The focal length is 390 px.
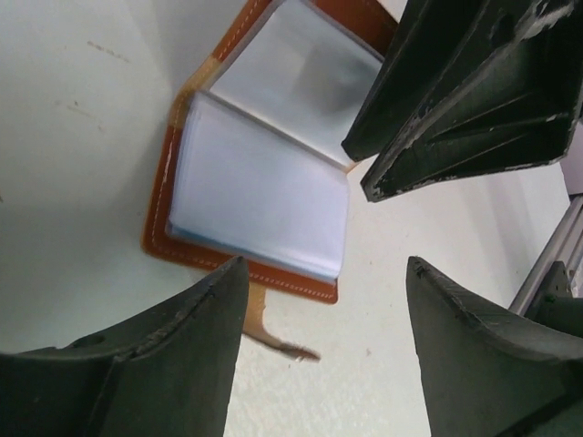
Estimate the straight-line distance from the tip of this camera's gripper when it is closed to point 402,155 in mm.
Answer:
52

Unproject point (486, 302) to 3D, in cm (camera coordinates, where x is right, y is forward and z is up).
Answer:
(5.0, 9.5, -2.1)

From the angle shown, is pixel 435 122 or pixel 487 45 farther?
pixel 435 122

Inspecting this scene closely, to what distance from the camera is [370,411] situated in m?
0.228

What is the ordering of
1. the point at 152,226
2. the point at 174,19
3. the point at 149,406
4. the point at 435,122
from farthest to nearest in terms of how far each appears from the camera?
the point at 174,19
the point at 152,226
the point at 435,122
the point at 149,406

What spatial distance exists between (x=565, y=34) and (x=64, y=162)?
0.174 meters

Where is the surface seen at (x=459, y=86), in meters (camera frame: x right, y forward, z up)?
(0.056, 0.124, 0.044)

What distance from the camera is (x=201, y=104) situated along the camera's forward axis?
0.173 meters

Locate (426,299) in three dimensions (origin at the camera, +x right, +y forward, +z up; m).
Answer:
(0.041, 0.116, -0.025)

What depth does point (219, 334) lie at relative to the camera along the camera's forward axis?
0.113 metres

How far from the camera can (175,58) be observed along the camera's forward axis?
0.591 feet

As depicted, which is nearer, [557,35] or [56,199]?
[557,35]

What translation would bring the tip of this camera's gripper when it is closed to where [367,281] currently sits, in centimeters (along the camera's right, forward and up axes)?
(3.4, 9.3, -2.1)

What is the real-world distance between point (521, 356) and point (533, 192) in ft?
1.566

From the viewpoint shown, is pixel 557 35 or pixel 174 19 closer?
pixel 557 35

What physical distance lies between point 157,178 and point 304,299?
0.095m

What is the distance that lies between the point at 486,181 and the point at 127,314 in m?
0.345

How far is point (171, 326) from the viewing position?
0.285 ft

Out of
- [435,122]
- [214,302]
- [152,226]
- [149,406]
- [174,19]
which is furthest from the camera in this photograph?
[174,19]

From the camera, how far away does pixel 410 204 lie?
28.1 centimetres

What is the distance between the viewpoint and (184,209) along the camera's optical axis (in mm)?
156

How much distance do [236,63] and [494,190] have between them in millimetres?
311

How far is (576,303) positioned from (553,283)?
0.052m

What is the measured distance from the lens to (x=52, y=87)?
14.9 centimetres

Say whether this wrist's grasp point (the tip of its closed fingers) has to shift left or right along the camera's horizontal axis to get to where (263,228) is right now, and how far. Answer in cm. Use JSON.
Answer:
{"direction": "left", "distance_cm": 2.6}

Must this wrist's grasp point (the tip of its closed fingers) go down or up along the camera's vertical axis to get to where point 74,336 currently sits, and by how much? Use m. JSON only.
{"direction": "down", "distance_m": 0.023}

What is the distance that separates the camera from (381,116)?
0.170 m
